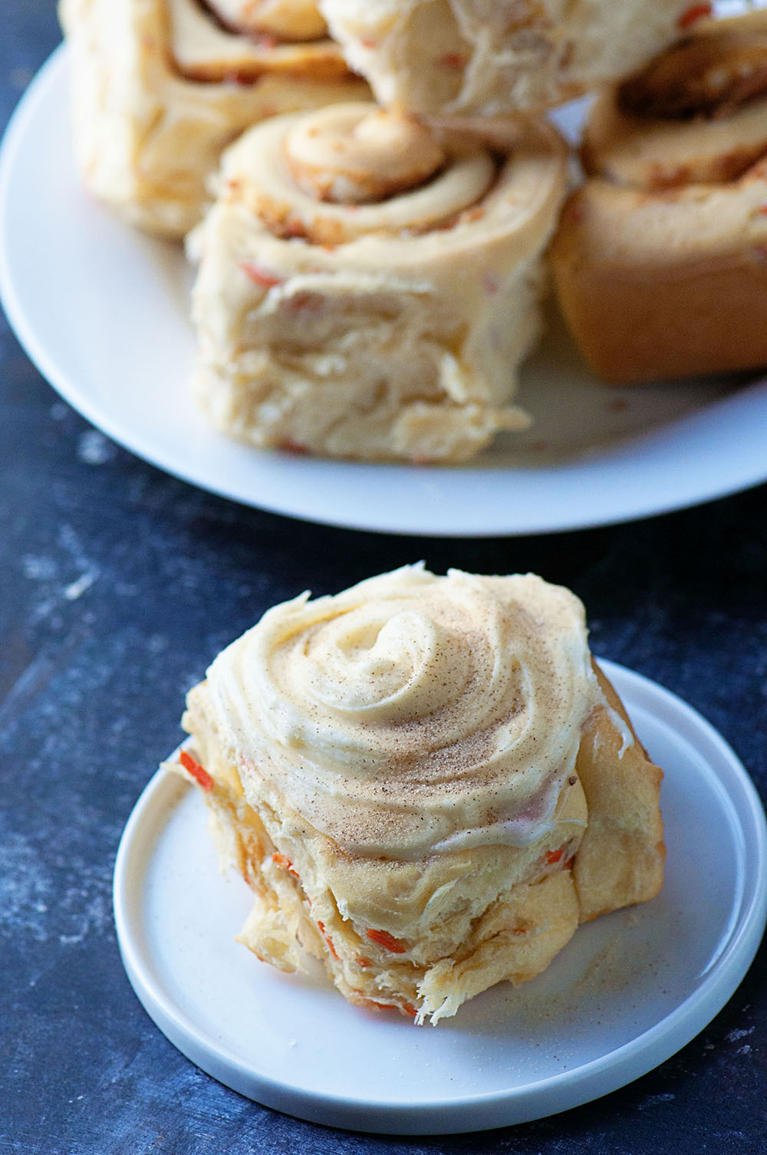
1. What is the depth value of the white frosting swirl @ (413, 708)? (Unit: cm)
38.4 centimeters
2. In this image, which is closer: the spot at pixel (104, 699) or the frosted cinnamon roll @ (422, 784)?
the frosted cinnamon roll @ (422, 784)
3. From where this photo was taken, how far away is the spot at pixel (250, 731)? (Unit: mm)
388 millimeters
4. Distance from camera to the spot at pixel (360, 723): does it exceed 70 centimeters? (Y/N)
N
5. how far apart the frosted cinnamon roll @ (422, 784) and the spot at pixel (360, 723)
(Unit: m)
0.019 meters
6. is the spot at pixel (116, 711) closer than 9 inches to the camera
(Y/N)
N
